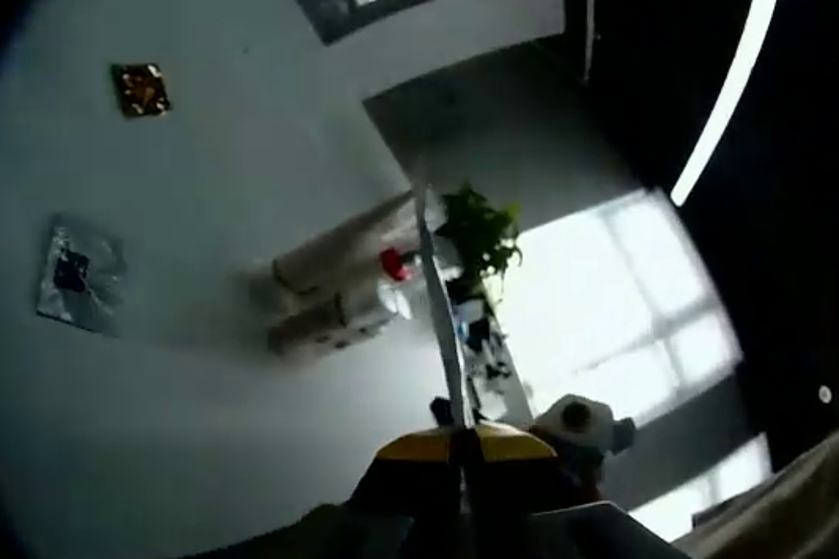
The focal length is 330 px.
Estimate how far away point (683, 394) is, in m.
1.884
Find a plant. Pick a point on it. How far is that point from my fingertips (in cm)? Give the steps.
Where the fingertips would meet: at (446, 411), depth ≈ 12.4 cm
Plant: at (482, 233), depth ≈ 108.3 cm
Forward = object depth - fingertip depth = 108.3 - 12.4 = 95.9 cm
Right of the fingertips ≈ 9.8 cm
Down from the fingertips ≈ -21.1 cm
Total distance = √(forward² + right² + down²) = √(95.9² + 9.8² + (-21.1)²) = 98.7 cm
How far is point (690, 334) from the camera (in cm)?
199.2
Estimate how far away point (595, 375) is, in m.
2.117
